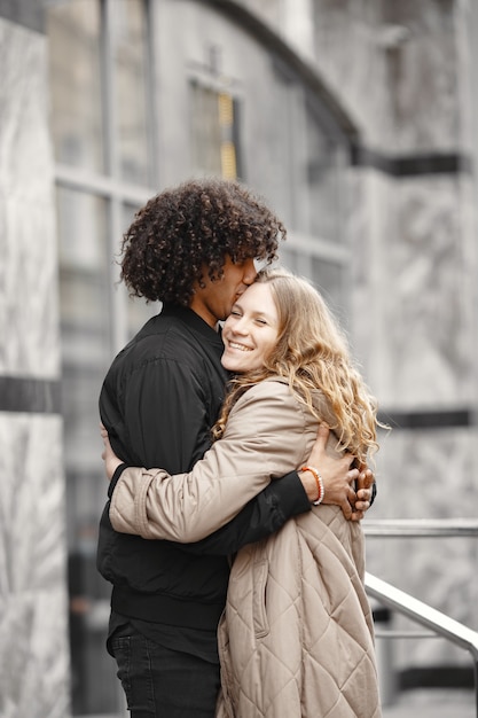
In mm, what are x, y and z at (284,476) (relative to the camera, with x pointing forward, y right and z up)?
(4527, 106, -270)

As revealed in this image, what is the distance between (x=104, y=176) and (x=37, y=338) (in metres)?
2.56

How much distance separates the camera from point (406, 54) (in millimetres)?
15561

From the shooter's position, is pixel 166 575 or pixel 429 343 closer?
pixel 166 575

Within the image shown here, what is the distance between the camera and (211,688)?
455cm

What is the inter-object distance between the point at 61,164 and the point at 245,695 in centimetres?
624

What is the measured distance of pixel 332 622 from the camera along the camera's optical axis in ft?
14.8

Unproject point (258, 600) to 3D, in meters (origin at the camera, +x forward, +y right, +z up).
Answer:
(4.44, 0.04, -0.54)

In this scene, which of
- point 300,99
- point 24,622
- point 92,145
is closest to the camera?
point 24,622

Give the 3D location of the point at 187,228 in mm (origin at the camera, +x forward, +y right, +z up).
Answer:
(4605, -121, 305)

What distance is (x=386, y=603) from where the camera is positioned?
5.96 m

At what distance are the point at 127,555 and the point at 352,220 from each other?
34.8 feet

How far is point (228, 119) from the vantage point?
1260 cm

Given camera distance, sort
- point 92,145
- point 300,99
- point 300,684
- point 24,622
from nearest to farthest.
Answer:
point 300,684, point 24,622, point 92,145, point 300,99

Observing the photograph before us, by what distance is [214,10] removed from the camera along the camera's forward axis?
12.3 meters

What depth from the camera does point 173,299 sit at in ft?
15.7

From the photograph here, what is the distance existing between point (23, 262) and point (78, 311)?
2.13 metres

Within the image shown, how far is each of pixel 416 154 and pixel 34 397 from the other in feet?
24.9

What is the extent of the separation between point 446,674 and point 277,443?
425 inches

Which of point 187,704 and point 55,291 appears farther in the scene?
point 55,291

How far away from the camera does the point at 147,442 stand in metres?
4.45

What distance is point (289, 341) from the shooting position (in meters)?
4.71

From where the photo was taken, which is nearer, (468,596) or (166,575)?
(166,575)
